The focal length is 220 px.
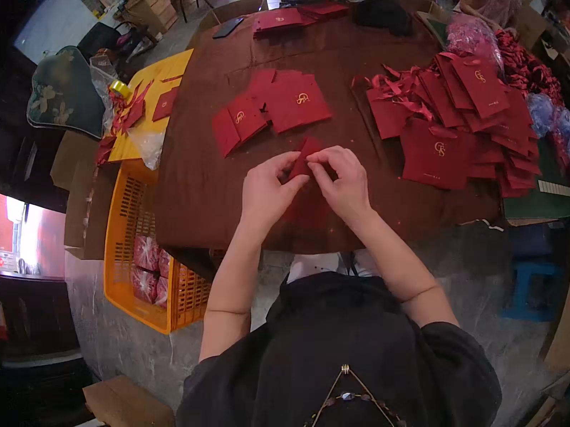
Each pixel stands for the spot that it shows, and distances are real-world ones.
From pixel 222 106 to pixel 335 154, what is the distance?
15.74 inches

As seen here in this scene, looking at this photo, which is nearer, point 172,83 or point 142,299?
point 172,83

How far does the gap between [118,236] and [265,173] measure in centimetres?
92.2

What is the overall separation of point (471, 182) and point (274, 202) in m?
0.455

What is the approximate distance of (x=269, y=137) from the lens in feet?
1.654

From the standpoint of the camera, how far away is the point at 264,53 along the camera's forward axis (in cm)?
58.8

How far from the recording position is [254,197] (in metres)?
0.300

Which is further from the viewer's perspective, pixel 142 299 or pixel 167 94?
pixel 142 299

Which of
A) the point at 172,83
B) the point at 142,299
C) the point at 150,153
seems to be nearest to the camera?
the point at 150,153

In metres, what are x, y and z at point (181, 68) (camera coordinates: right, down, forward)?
(-0.457, -0.612, 0.703)

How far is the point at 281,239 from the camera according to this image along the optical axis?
49.7 cm

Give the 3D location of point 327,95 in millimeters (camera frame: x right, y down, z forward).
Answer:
(105, -308, 505)

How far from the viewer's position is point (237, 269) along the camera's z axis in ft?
1.063

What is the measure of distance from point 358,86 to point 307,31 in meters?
0.330

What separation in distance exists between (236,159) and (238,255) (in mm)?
286

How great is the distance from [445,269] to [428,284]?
0.659 metres

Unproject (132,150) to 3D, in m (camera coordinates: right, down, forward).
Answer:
(-0.597, -0.240, 0.673)

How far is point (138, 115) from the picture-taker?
716 mm

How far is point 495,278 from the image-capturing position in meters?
0.638

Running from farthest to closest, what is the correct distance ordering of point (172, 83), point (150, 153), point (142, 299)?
point (142, 299) > point (172, 83) > point (150, 153)

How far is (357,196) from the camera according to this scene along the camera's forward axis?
30.6 centimetres

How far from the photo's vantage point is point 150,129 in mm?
647
